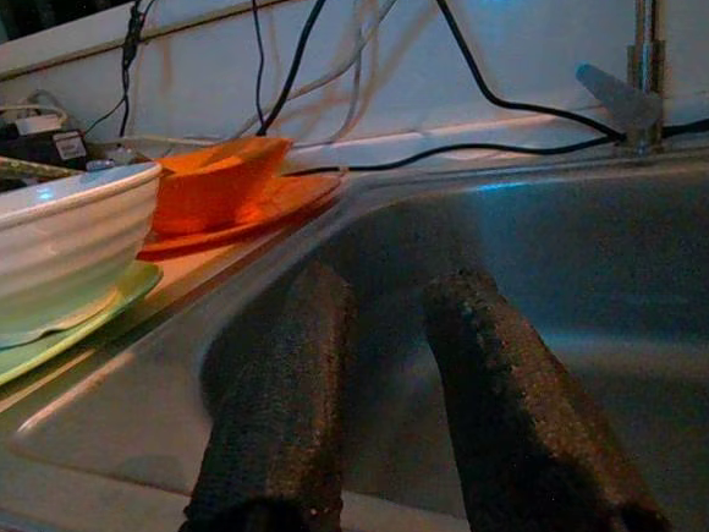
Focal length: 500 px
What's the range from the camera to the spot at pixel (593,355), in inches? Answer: 17.6 in
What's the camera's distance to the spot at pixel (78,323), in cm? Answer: 25.5 cm
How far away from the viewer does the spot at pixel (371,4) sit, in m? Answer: 0.505 m
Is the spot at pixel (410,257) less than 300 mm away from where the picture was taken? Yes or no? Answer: no
